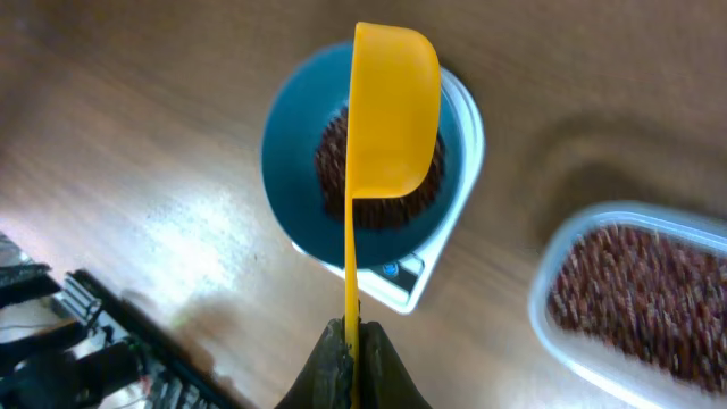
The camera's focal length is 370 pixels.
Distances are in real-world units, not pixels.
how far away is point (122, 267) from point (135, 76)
29.3 centimeters
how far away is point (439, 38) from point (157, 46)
38.9 centimeters
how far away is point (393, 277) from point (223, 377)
31.0 centimeters
